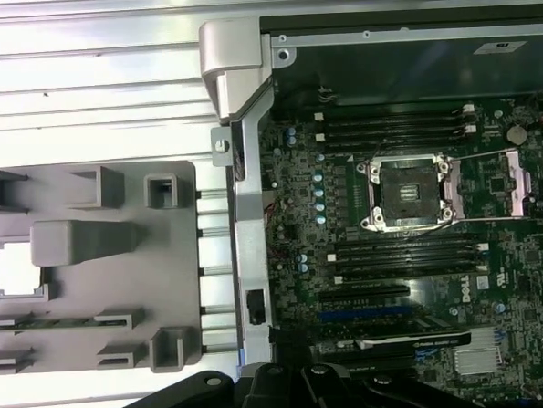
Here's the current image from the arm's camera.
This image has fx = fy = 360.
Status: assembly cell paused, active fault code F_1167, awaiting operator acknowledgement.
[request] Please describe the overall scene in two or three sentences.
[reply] An open computer chassis on the right exposes a green motherboard with a processor socket and several long memory slots. To its left, a moulded fixture with raised holders rests on a ribbed, shiny metallic surface. Dark parts of the gripper are visible along the bottom edge.
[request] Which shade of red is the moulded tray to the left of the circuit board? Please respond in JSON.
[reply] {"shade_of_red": null, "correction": "The moulded tray is not red; it is grey."}
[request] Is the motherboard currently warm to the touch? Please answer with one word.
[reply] Unknown
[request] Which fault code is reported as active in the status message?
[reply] The active fault code is F_1167.
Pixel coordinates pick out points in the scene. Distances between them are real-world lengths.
[request] Say how far the spot at pixel (262, 380) is from the spot at pixel (31, 251).
[reply] 7.7in
